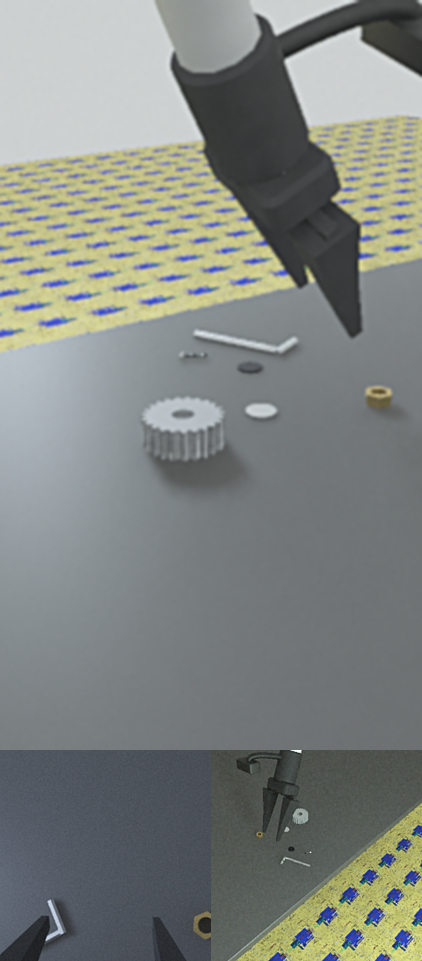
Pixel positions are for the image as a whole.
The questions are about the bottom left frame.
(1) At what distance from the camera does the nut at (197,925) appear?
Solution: 19.8cm
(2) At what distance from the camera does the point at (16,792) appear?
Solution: 28.8cm
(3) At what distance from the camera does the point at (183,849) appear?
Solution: 22.1cm
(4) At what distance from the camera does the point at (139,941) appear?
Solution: 21.8cm
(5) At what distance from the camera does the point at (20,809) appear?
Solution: 28.2cm
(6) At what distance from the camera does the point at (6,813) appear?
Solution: 28.7cm
